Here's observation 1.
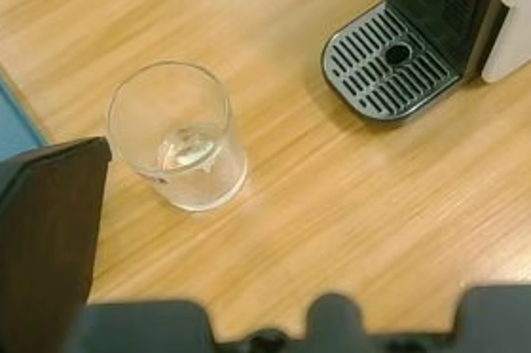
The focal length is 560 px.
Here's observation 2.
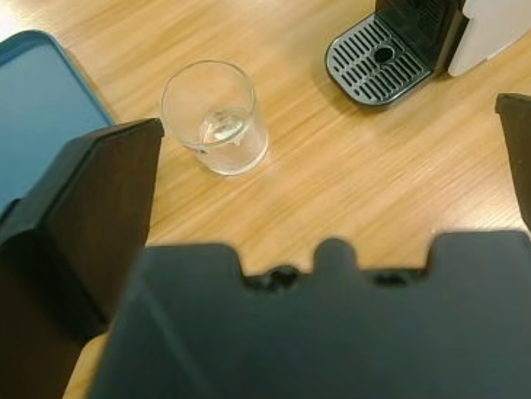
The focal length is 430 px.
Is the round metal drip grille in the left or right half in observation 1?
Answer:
Right.
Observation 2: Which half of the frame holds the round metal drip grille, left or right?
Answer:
Right.
